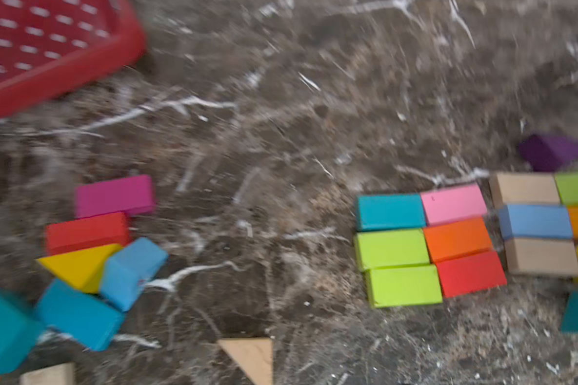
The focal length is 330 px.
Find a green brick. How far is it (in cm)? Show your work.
Pixel: (395, 248)
Opposite edges: (356, 252), (426, 244)
Apparent size = sqrt((426 - 356)^2 + (252 - 244)^2) = 70 px
Physical size ≈ 6.5 cm
Depth = focal length * physical size / apparent size = 330 * 6.5 / 70 = 30.6 cm
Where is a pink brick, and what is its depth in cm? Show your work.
Pixel: (125, 195)
Opposite edges: (76, 205), (152, 192)
Apparent size = sqrt((152 - 76)^2 + (205 - 192)^2) = 77 px
Physical size ≈ 6.4 cm
Depth = focal length * physical size / apparent size = 330 * 6.4 / 77 = 27.4 cm
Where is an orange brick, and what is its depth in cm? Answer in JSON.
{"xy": [453, 240], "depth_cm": 29.6}
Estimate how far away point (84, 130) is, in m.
0.313
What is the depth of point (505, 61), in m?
0.382
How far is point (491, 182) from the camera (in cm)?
32.7
